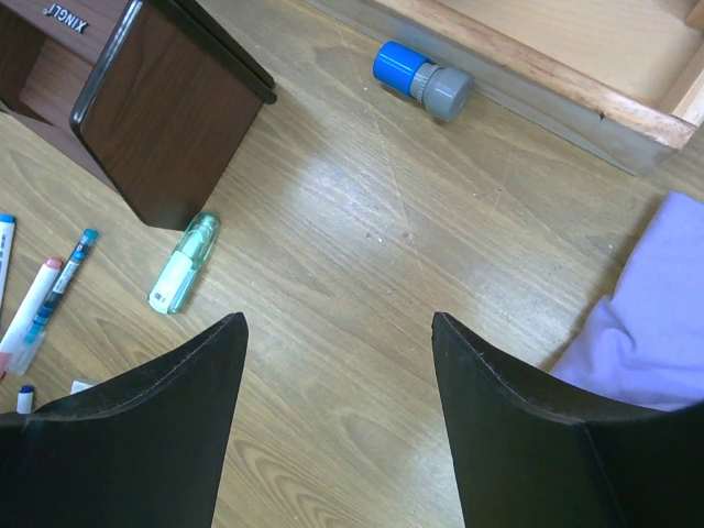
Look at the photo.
Prompt: Give me the range from the camera to the green highlighter at (184,264). I need it in millimetres.
Response: 329 mm

Prompt: How far away does pixel (204,304) sit from the point where this was shot (millimetres)?
Response: 340 mm

Prompt: Find out if pixel (436,18) is farther than 100 mm from the camera
True or false?
Response: True

Prompt: How far is the green highlighter at (184,264) away from pixel (436,18) (millimetres)?
Response: 244 mm

Prompt: How far is pixel (331,264) from pixel (263,167) (millimetres)?
Response: 94 mm

Prompt: Quick one: depth of pixel (331,264) (millimetres)?
Response: 320 mm

